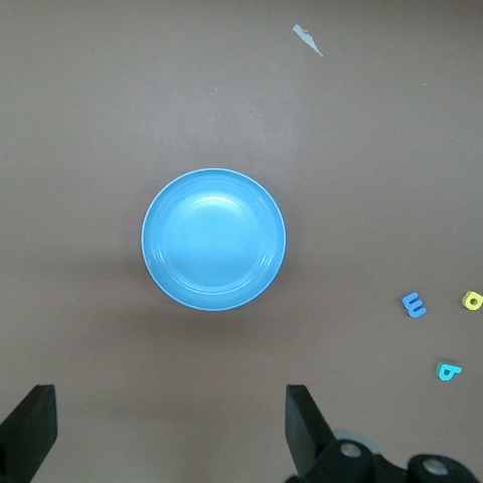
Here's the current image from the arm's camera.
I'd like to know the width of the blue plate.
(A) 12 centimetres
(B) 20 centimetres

(B) 20 centimetres

